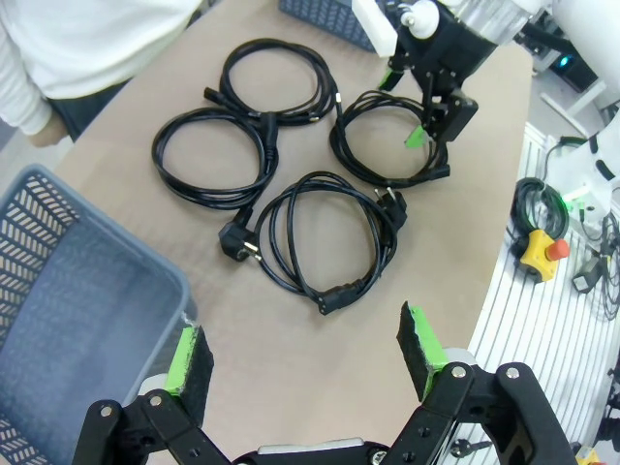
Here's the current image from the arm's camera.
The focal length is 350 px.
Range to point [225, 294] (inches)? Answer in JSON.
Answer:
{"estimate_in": 15.1}
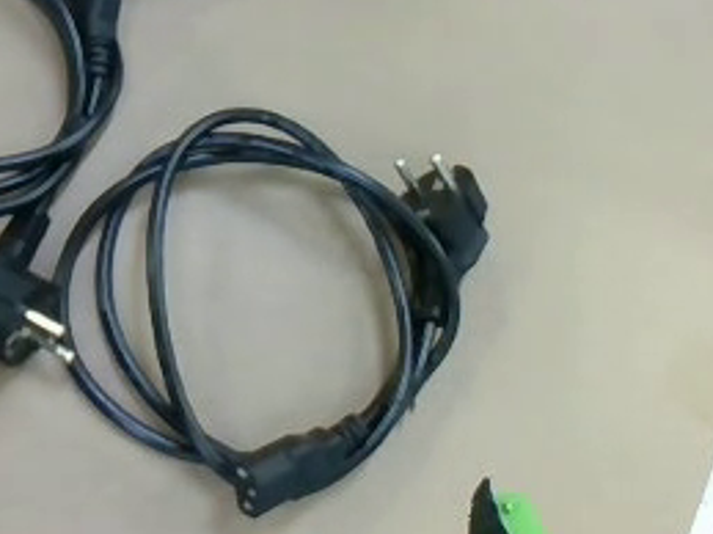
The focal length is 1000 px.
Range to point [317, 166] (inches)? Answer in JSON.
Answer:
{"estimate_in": 16.8}
